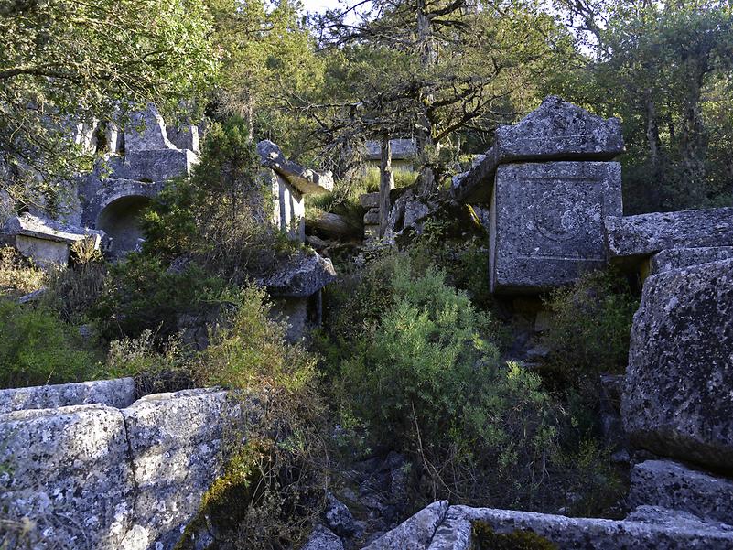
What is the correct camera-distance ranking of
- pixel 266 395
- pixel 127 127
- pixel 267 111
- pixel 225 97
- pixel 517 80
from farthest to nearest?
1. pixel 225 97
2. pixel 267 111
3. pixel 517 80
4. pixel 127 127
5. pixel 266 395

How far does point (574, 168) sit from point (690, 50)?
5.92 metres

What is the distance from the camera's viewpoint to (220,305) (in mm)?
5597

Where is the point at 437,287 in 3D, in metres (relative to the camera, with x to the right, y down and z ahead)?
(0.64, 0.12, 5.69)

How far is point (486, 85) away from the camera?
10.0 metres

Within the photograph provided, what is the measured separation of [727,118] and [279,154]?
7692mm

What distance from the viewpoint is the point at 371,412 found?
13.7 feet

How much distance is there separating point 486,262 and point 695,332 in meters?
3.81

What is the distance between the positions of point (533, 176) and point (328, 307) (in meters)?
2.55

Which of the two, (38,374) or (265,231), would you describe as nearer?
(38,374)

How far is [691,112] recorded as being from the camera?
10.3 metres

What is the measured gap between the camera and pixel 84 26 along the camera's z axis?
5.96m

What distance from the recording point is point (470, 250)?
738cm

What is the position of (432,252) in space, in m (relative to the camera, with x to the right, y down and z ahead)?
(0.80, -0.28, 7.67)

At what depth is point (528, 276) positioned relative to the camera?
243 inches

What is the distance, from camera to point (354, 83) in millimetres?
10547

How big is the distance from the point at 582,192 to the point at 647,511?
386 cm

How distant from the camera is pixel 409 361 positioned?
4.05 metres

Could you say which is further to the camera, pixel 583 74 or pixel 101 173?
pixel 583 74

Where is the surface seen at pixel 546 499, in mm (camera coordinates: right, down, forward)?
(1045, 1299, 3666)

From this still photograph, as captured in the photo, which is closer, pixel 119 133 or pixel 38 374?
pixel 38 374

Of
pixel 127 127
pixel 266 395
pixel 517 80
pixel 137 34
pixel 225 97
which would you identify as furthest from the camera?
pixel 225 97

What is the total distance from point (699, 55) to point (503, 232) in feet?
21.9
